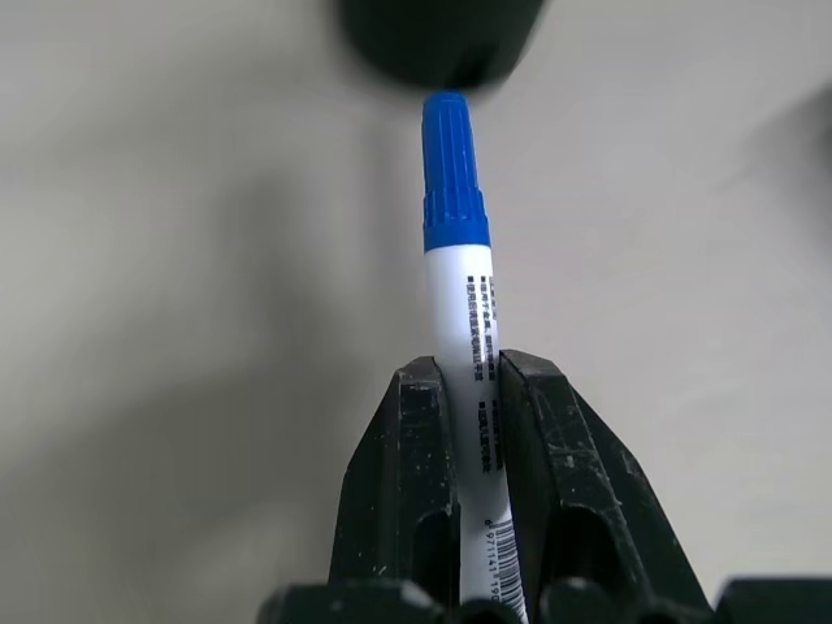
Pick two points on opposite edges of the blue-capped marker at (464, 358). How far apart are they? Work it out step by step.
Physical size ~ 1.1 cm
Opposite edges: (437, 362), (497, 355)
Size in pixels = sqrt((497 - 437)**2 + (362 - 355)**2) = 60 px
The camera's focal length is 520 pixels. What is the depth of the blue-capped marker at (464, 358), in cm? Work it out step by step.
Depth = focal length * physical size / size in pixels = 520 * 1.1 / 60 = 9.5 cm
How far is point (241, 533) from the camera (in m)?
0.12
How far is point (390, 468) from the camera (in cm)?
6.7
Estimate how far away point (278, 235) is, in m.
0.14
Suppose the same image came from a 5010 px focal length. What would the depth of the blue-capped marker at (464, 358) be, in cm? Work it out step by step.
Depth = focal length * physical size / size in pixels = 5010 * 1.1 / 60 = 91.8 cm
